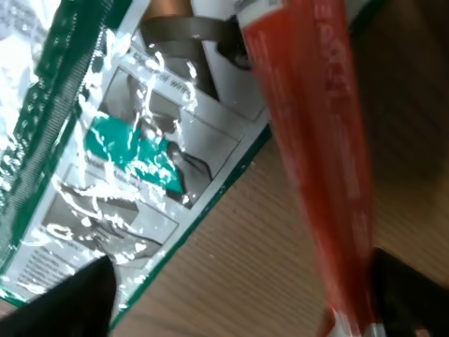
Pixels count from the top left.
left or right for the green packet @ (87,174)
left

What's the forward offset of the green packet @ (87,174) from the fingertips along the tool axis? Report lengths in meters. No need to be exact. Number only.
0.04

